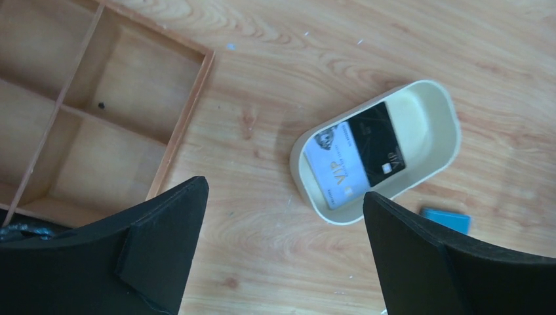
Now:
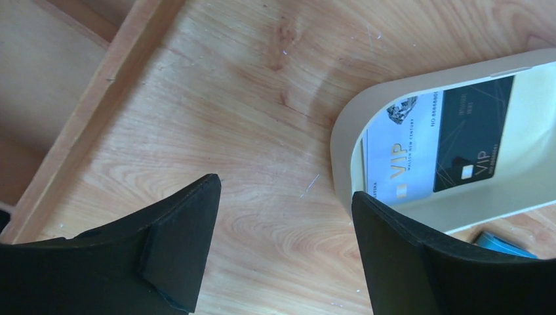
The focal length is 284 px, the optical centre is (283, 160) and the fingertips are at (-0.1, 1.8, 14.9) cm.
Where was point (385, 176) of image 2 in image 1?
[334, 184]
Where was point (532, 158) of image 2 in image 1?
[426, 149]
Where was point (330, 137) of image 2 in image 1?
[290, 169]
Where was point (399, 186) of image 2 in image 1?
[345, 188]
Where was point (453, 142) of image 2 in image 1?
[368, 152]
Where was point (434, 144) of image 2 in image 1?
[356, 156]
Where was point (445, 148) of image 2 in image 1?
[365, 157]
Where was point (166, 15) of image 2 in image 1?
[184, 127]
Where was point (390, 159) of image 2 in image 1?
[332, 172]
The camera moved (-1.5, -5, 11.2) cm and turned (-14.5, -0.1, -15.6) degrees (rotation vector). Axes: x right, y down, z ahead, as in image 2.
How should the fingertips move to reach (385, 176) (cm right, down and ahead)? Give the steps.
Same point in image 1: (334, 184)
Lens distortion: small
With the camera's turn undone = (334, 184) rotated by (14.5, 0.1, 15.6) degrees = (336, 126)
Shift in y = 126 - 176 = -50 px
Pixels from centre = 126 - 160 = -34 px
Depth = (focal length · move down - pixels from centre · move ahead) / shift = (284 · (-5) - (-34) · 11.2) / (-50) = (-1420 - (-380.8)) / (-50) = -1039.2 / (-50) = 20.8 cm
Right of the camera = (x - centre x) · depth / focal length = (385 - 283) · 20.8 / 284 = 7.5 cm
Down from the camera = (y - centre y) · depth / focal length = (176 - 160) · 20.8 / 284 = 1.2 cm
Offset = (right, down, depth) - fingertips = (7.5, 1.2, 20.8) - (-0.1, 1.8, 14.9) = (7.6, -0.6, 5.9) cm
Between the fingers? no
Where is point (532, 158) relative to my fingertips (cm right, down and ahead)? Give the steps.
Same point in image 1: (426, 149)
Lens distortion: small
With the camera's turn undone = (426, 149) rotated by (14.5, 0.1, 15.6) degrees = (438, 117)
Shift in x = 438 - 532 = -94 px
Pixels from centre = 438 - 283 = 155 px
Depth = (focal length · move right - pixels from centre · move ahead) / shift = (284 · (-1.5) - 155 · 11.2) / (-94) = (-426 - 1736) / (-94) = -2162 / (-94) = 23.0 cm
Right of the camera ≈ 20.5 cm
Down from the camera ≈ -0.2 cm
Offset = (right, down, depth) - fingertips = (20.5, -0.2, 23.0) - (-0.1, 1.8, 14.9) = (20.6, -2.0, 8.1) cm
Between the fingers? no
